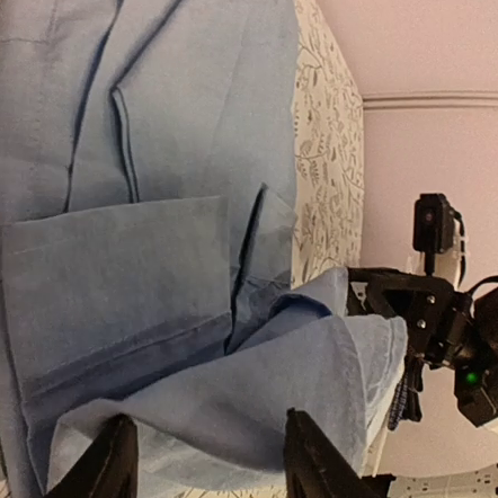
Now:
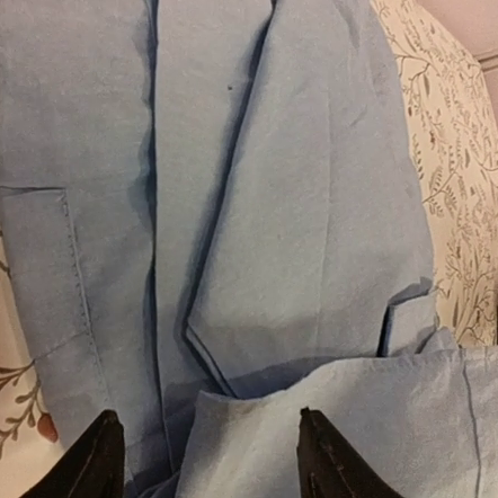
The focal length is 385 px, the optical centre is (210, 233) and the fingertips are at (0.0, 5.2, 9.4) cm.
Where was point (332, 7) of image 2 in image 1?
out of view
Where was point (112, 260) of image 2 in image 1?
[83, 9]
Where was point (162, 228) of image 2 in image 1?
[123, 11]
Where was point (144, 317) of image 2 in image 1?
[90, 60]
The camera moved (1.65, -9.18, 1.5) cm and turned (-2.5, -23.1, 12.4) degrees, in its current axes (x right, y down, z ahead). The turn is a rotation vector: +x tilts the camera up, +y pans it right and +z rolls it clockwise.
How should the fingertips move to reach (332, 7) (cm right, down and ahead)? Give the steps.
Same point in image 1: out of view, so can't triangulate
Depth ~ 18.7 cm
Right of the camera ~ 7.0 cm
Down from the camera ~ -13.0 cm
From the fingertips = (right, down, depth) - fingertips = (7.0, -13.0, 18.7) - (0.0, 5.2, 9.4) = (7.0, -18.2, 9.3) cm
Would the fingertips close on that exact spot? no
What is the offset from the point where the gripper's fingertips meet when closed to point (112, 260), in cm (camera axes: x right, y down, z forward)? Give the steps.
Same point in image 1: (83, 9)
Lens distortion: too large to triangulate
Depth ~ 11.7 cm
Right of the camera = (x - centre x) * depth / focal length = (112 - 210) * 11.7 / 385 = -3.0 cm
Down from the camera = (y - centre y) * depth / focal length = (260 - 233) * 11.7 / 385 = 0.8 cm
From the fingertips = (right, down, depth) - fingertips = (-3.0, 0.8, 11.7) - (0.0, 5.2, 9.4) = (-3.0, -4.4, 2.3) cm
Would the fingertips close on that exact spot? no
